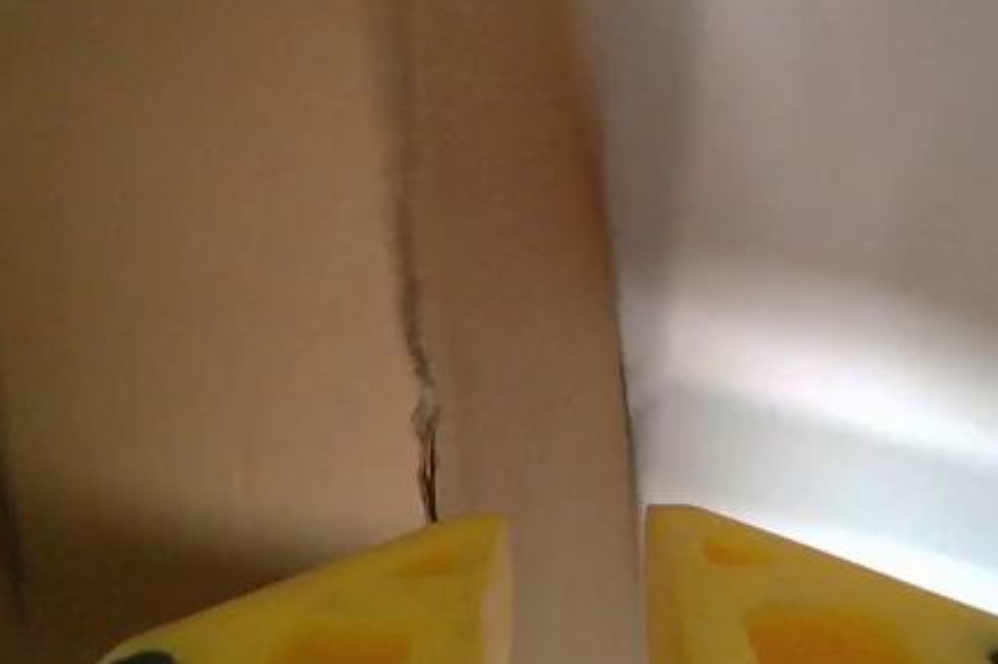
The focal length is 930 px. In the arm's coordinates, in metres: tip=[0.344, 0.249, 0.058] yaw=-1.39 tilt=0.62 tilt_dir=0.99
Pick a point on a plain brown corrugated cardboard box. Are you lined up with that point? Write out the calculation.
Plain brown corrugated cardboard box: at (83, 168)
Going straight down, the gripper lands at: (723, 437)
Error right in the picture ≈ -0.126 m
Error up in the picture ≈ 0.041 m
Picture right, in the arm's axes = (cos(yaw), sin(yaw)) = (cos(-1.39), sin(-1.39)) = (0.180, -0.984)
Picture up, in the arm's axes = (-sin(yaw), cos(yaw)) = (0.984, 0.180)
Move = error right × picture right + error up × picture up = -0.126 × (0.180, -0.984) + 0.041 × (0.984, 0.180) = (0.018, 0.131) m
New position = tip + move = (0.344, 0.249) + (0.018, 0.131) = (0.362, 0.380) m
Distance to move = √(0.018² + 0.131²) = 0.132 m
Lined up (within 0.02 m)? 0.132 ≥ 0.02, so no
